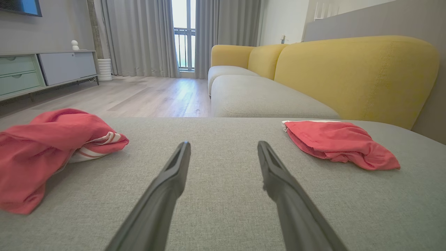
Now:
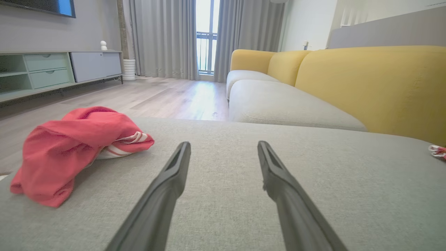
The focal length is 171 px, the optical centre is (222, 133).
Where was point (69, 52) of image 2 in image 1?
[36, 54]
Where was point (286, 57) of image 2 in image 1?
[265, 51]
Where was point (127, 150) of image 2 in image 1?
[101, 151]
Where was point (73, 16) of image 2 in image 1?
[39, 14]
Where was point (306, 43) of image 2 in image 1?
[283, 37]
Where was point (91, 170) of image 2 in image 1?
[63, 175]
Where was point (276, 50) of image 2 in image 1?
[255, 44]
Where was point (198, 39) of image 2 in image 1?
[176, 36]
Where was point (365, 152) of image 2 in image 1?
hidden
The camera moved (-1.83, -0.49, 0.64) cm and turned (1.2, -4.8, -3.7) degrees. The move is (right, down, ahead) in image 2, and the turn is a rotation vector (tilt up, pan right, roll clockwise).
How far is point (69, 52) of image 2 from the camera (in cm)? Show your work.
Same point in image 1: (36, 54)
Lens distortion: too large to triangulate
Estimated depth ≈ 170.0 cm
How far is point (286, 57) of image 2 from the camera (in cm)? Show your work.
Same point in image 1: (265, 51)
Lens distortion: small
Corrected for the turn = (265, 51) rotated by (-1.2, 4.8, 3.7) degrees = (285, 57)
Shift in x = 285 - 286 = -1 px, too small to triangulate
Estimated depth ≈ 194.0 cm
